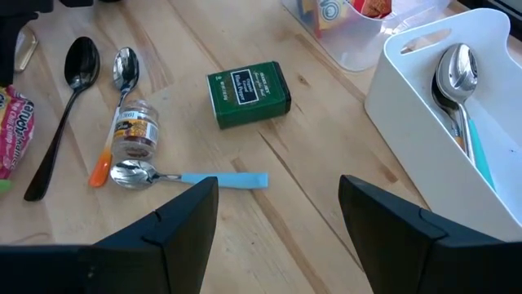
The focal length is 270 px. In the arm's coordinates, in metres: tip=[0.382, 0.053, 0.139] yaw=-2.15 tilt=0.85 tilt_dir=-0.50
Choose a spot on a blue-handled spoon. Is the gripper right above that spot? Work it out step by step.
Blue-handled spoon: at (189, 175)
Going straight down, the gripper lands at: (286, 243)
Offset right in the picture ≈ -0.094 m
Offset up in the picture ≈ 0.064 m
Picture right, in the arm's axes = (cos(yaw), sin(yaw)) = (cos(-2.15), sin(-2.15)) = (-0.547, -0.837)
Picture up, in the arm's axes = (-sin(yaw), cos(yaw)) = (0.837, -0.547)
Move = offset right × picture right + offset up × picture up = -0.094 × (-0.547, -0.837) + 0.064 × (0.837, -0.547) = (0.105, 0.044) m
New position = tip + move = (0.382, 0.053) + (0.105, 0.044) = (0.487, 0.097) m
Distance to move = √(0.105² + 0.044²) = 0.114 m
Lined up (within 0.02 m)? 0.114 ≥ 0.02, so no
